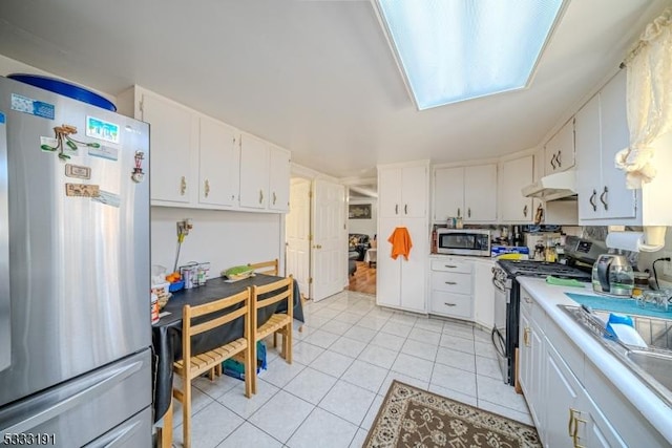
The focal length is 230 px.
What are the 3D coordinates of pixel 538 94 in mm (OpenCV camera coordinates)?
(1385, -885, 1604)

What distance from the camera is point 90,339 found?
0.93 metres

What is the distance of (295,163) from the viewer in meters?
3.43

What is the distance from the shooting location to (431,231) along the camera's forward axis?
3.53m

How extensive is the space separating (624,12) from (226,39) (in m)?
1.76

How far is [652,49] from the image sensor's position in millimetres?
1004

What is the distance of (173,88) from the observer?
1.62m

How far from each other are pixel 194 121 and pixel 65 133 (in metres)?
1.18

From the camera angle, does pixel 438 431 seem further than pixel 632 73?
Yes

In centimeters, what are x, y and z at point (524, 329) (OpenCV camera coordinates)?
(138, 78, 172)

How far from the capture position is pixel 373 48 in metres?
1.20

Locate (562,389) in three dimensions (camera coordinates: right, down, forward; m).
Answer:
(1.05, 0.77, 1.08)

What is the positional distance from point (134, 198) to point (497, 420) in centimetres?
254

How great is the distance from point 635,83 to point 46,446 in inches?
111

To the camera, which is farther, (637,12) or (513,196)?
(513,196)

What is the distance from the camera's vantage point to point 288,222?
4.18 meters

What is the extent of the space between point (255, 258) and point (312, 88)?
2.04 m

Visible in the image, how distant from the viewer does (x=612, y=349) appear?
0.79 meters

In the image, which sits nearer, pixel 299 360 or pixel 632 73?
pixel 632 73

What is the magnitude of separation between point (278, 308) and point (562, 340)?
2003 mm

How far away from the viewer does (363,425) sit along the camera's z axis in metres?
1.55

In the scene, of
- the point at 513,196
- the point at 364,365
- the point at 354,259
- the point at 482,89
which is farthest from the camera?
the point at 354,259

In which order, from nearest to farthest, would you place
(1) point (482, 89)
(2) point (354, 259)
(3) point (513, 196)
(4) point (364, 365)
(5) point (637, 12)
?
(5) point (637, 12)
(1) point (482, 89)
(4) point (364, 365)
(3) point (513, 196)
(2) point (354, 259)
